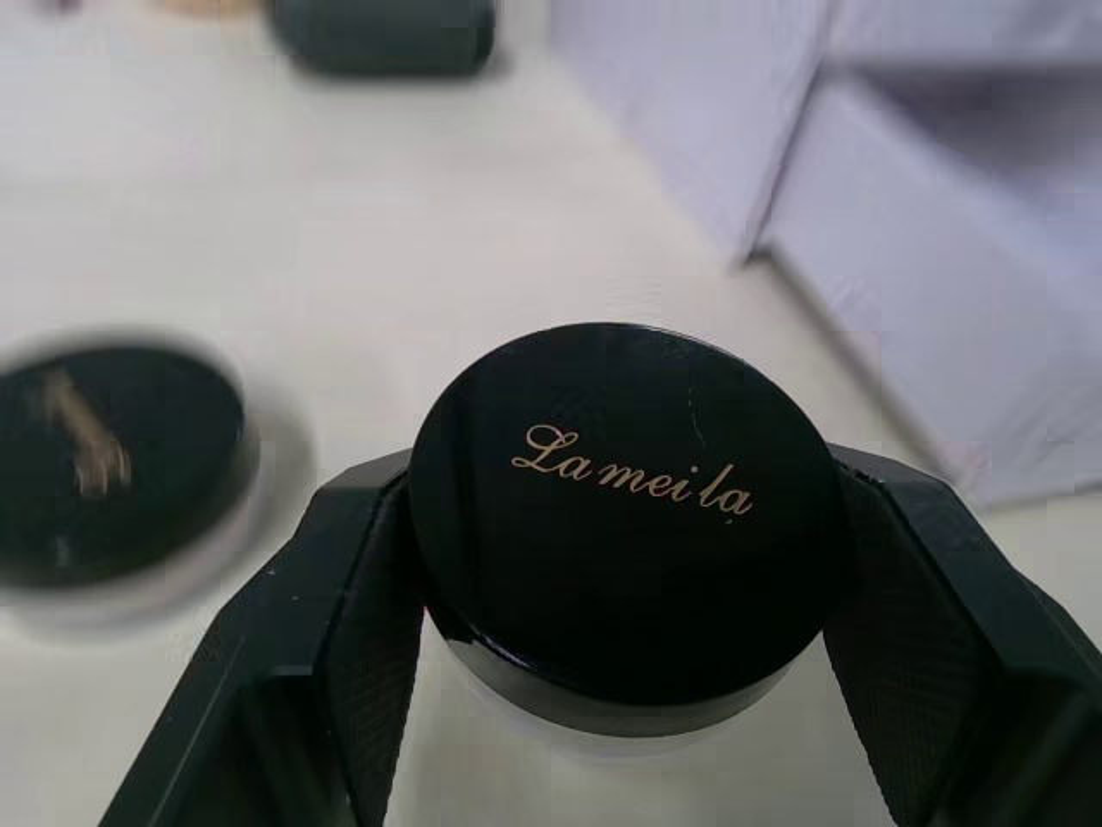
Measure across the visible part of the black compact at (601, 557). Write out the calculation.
Actual size ≈ 5.1 cm
Opposite edges: (601, 324), (601, 734)
Size in the image = 734 - 324 = 410 px
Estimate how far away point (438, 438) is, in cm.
8.0
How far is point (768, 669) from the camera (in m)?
0.067
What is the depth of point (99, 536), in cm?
10.7
